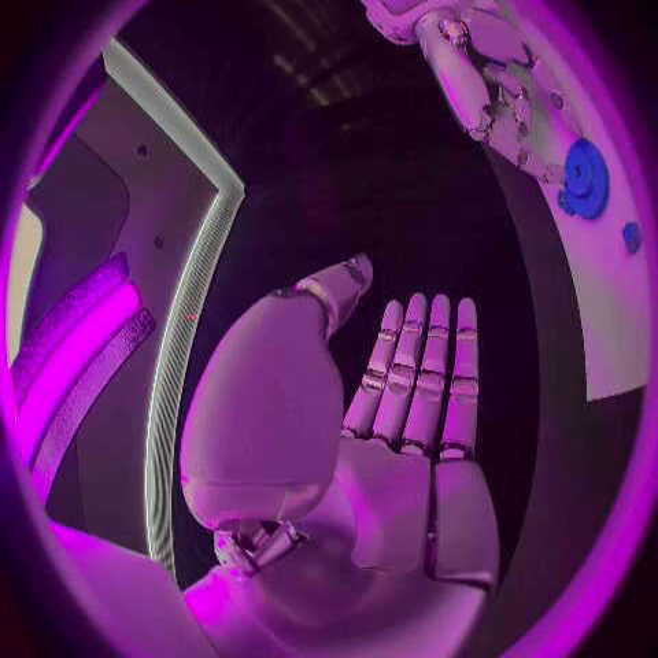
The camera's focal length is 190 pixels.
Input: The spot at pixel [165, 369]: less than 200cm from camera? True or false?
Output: True
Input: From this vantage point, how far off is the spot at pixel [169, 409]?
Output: Around 105.1cm
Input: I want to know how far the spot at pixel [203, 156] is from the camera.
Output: Around 102.3cm
